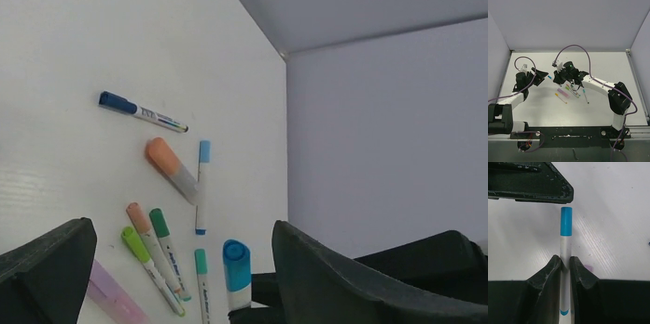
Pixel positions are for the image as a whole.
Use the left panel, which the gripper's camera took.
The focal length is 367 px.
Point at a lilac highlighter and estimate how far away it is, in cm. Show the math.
Pixel: (115, 296)
Edge pixels: (103, 309), (124, 291)
Apparent span = sqrt((124 - 103)^2 + (309 - 291)^2) = 28 px
Physical span: about 2.3 cm
Distance from the camera = focal length * physical span / apparent span = 367 * 2.3 / 28 = 30.1 cm
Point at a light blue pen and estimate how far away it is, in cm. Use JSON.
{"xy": [203, 188], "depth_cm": 46.7}
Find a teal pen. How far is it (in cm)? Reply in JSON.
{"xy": [203, 289], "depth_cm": 46.1}
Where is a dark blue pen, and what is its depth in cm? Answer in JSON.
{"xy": [138, 110], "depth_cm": 34.9}
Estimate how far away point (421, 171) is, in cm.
75.6
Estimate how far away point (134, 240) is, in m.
0.339
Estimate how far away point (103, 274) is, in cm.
29.2
